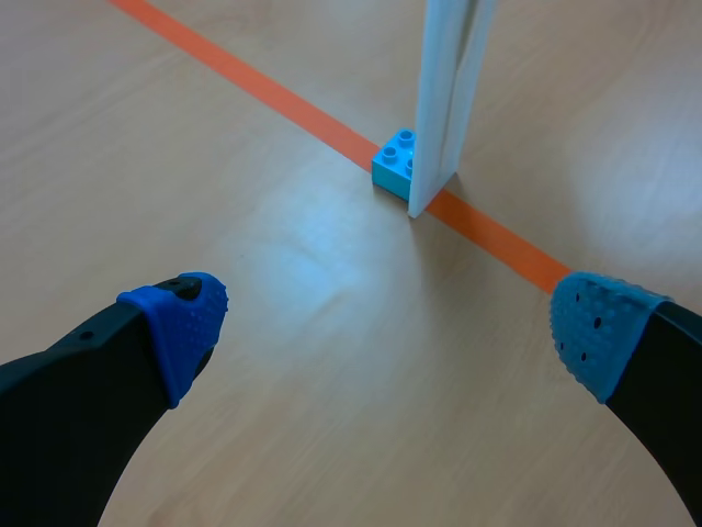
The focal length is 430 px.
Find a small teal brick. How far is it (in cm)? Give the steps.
Location: (393, 159)
Edges: (390, 191), (394, 135)
Size in the image = sqrt((394 - 390)^2 + (191 - 135)^2) = 56 px
Actual size: about 3.3 cm
Distance from the camera = focal length * actual size / size in the image = 430 * 3.3 / 56 = 25.3 cm
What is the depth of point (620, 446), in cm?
18.7
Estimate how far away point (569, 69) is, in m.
0.290
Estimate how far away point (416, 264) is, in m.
0.230
